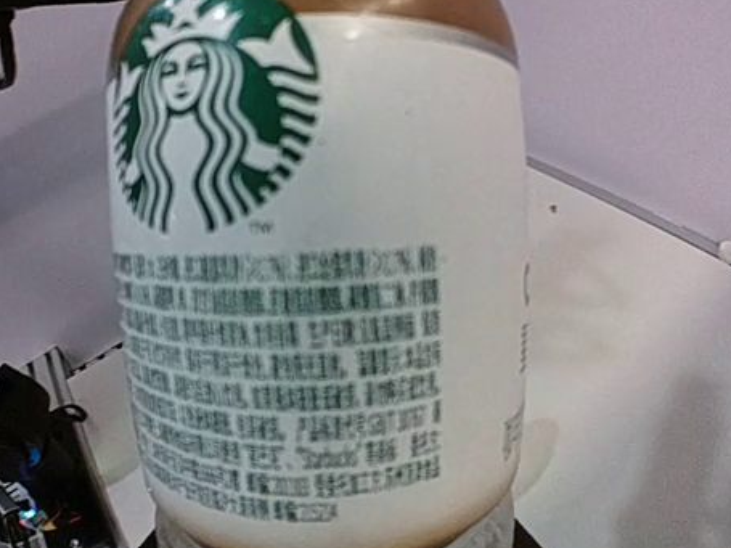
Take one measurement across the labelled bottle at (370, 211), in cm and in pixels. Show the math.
Real size ≈ 4.3 cm
Edge pixels: (112, 219), (525, 207)
Size in the image = √((525 − 112)² + (219 − 207)²) = 413 px
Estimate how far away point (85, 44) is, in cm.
53.8
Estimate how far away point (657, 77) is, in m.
0.561
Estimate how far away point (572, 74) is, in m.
0.674
